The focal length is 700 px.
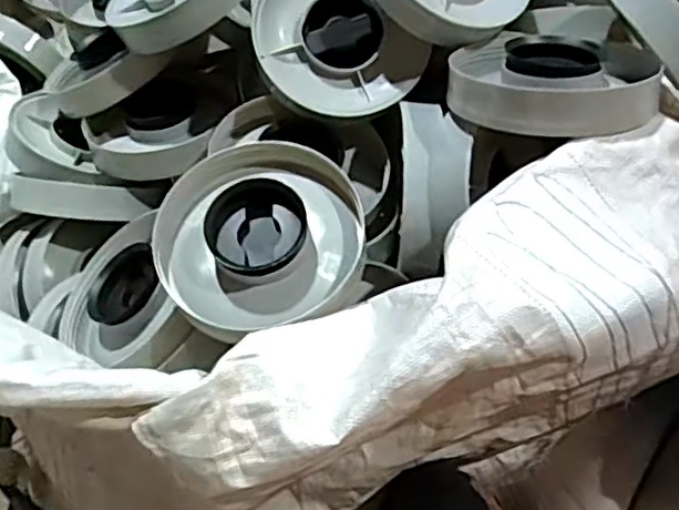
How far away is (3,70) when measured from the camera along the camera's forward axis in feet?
2.699

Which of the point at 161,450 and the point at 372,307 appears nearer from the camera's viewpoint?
the point at 161,450

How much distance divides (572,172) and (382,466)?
0.251m

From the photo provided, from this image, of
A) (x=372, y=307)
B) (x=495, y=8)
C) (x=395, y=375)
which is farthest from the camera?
(x=495, y=8)

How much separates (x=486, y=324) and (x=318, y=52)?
30.1 cm

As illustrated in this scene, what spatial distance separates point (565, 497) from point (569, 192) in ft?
1.093

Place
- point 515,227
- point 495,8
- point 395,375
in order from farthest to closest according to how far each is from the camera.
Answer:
point 495,8
point 515,227
point 395,375

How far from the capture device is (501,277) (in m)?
0.437

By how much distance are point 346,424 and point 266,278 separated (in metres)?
0.135

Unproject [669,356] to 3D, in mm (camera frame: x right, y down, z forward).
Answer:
(233, 71, 505)

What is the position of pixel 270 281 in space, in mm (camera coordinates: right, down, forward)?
(-50, 18, 510)

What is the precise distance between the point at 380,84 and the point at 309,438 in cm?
32.3

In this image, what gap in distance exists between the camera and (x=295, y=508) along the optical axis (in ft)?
1.892

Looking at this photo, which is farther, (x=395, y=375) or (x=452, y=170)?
(x=452, y=170)

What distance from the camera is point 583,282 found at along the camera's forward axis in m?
0.444

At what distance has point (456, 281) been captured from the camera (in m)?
0.432

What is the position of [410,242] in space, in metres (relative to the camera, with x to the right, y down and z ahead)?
(0.057, -0.011, 0.564)

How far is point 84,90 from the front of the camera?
69.5cm

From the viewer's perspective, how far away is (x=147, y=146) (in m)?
0.691

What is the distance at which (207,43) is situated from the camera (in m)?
0.775

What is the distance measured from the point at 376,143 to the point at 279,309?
0.195 m

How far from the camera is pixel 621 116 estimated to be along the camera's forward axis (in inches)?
20.23

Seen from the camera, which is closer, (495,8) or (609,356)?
(609,356)
